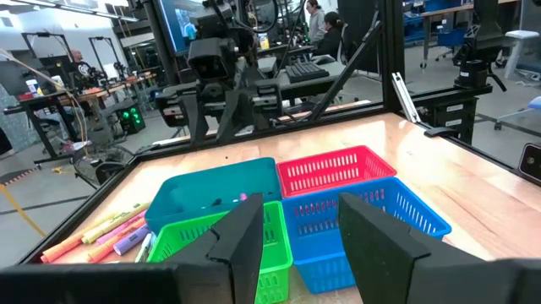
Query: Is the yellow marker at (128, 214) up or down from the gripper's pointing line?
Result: Down.
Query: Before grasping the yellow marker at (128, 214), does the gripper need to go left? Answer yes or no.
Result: Yes.
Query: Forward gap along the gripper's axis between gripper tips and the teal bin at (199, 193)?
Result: Approx. 12.4 inches.
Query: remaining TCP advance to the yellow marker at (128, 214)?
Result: Approx. 12.0 inches.
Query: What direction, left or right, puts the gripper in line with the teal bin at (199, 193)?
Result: Left.
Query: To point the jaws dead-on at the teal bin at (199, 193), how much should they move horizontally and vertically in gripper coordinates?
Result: Left: 5.3 inches, down: 6.5 inches.
